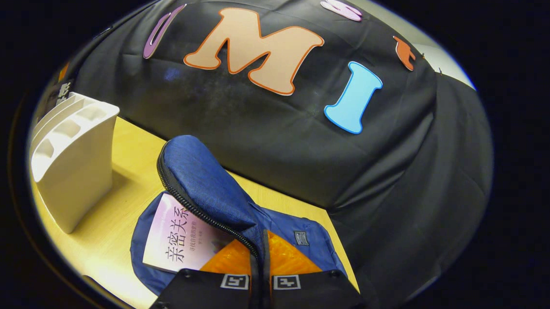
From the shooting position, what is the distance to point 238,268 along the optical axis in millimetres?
70

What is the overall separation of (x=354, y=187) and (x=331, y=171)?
15.7cm

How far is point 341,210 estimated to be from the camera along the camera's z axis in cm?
64.4

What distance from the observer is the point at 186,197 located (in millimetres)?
88

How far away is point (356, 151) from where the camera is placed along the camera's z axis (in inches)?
21.38

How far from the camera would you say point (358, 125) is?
506 mm

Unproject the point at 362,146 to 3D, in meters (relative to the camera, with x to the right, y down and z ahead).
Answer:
(0.343, -0.041, 0.537)

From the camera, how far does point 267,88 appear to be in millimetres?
440

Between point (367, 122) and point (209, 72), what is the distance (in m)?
0.587

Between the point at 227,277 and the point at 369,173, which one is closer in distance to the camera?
the point at 227,277

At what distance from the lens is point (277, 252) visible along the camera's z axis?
9.1 cm

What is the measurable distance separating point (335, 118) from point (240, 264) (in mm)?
527

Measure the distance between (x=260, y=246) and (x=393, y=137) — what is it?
0.704 m

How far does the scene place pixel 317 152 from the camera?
53.8cm

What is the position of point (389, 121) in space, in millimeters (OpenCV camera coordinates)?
(477, -166, 501)

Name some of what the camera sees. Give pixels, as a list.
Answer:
- bookshelf (70, 156)
- blue schoolbag (223, 191)
- pink book (175, 235)

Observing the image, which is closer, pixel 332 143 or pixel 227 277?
pixel 227 277

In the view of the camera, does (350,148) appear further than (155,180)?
Yes
